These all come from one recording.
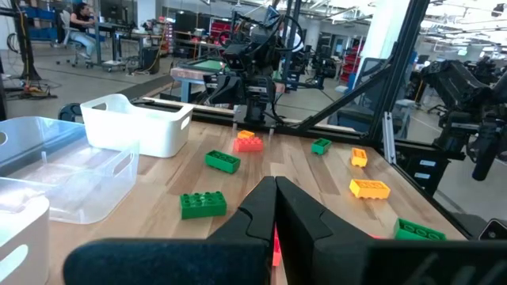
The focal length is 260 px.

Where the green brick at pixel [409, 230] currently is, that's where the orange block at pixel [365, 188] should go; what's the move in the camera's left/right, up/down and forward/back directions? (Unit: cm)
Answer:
Right: 1.9 cm, down: 4.3 cm, back: 10.4 cm
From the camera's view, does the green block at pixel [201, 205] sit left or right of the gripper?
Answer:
Left
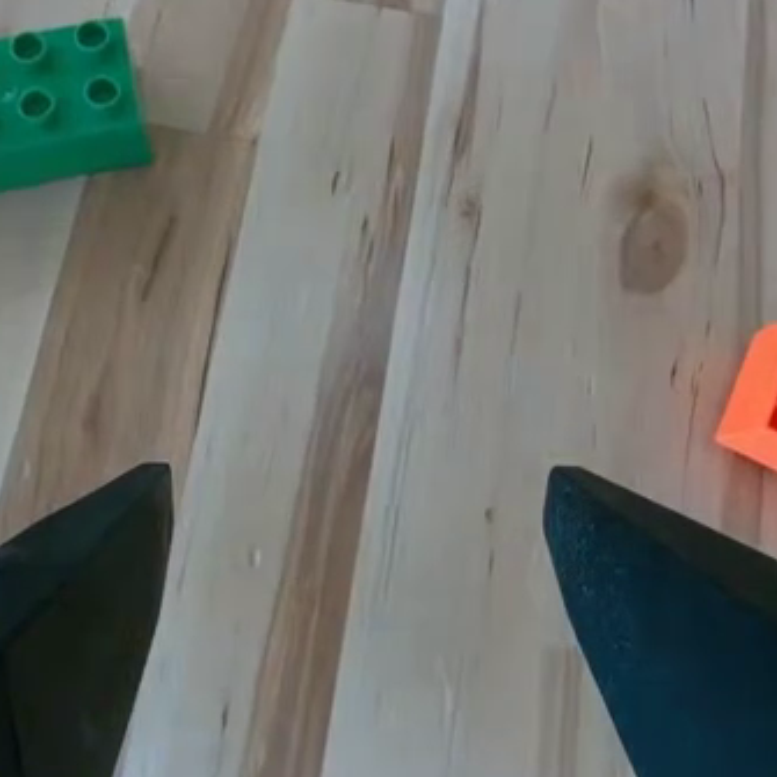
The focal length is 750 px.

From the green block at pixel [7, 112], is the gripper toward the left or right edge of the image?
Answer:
Right
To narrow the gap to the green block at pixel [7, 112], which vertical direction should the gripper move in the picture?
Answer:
Up
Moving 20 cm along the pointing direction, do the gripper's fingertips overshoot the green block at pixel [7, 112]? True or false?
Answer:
True
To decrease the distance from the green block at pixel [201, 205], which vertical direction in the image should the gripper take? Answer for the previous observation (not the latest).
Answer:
Down
